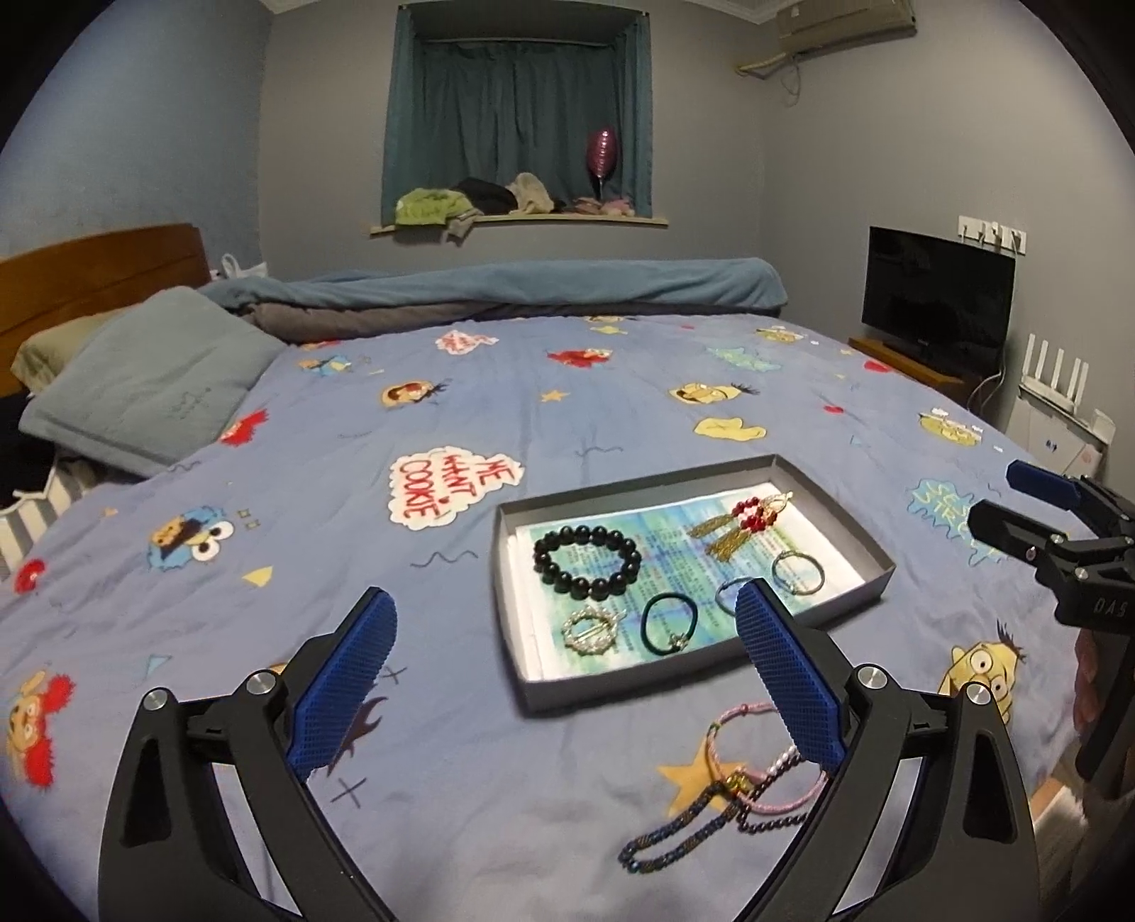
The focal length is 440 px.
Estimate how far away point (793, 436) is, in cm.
53.4
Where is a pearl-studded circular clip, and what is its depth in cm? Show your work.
Position in the image: (588, 628)
Edge pixels: (563, 624), (616, 637)
Apparent size = √((616 - 563)² + (637 - 624)²) = 55 px
Real size ≈ 3.9 cm
Distance from the camera = focal length × real size / apparent size = 440 × 3.9 / 55 = 31.2 cm
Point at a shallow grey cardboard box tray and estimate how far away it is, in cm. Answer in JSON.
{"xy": [816, 515], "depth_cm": 36.6}
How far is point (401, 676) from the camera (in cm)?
25.5
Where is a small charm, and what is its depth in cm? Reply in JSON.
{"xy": [669, 623], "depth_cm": 29.6}
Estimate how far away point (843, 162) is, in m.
1.388
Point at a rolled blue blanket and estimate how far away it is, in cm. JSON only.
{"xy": [533, 281], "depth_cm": 116.2}
